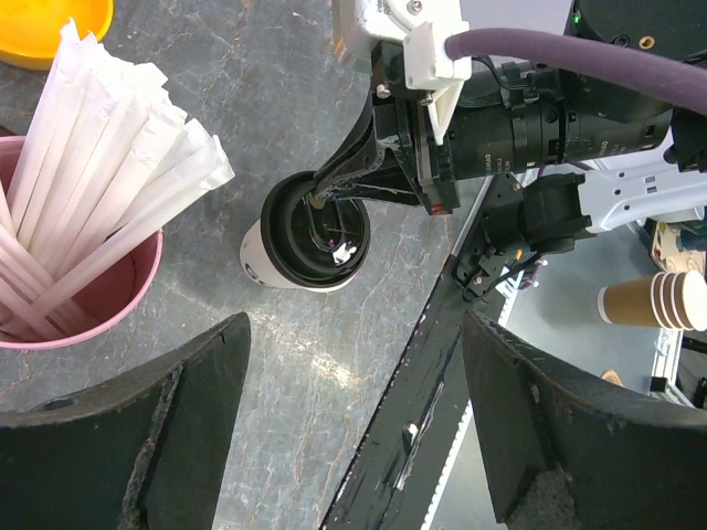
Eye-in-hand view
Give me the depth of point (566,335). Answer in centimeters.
Point (566,335) sits about 66.5cm away.
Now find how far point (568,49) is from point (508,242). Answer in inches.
Somewhere around 18.7in.
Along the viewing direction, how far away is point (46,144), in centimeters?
Estimated at 20.0cm.
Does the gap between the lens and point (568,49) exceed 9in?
no
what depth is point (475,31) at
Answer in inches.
Depth: 5.0in.
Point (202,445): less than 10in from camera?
yes
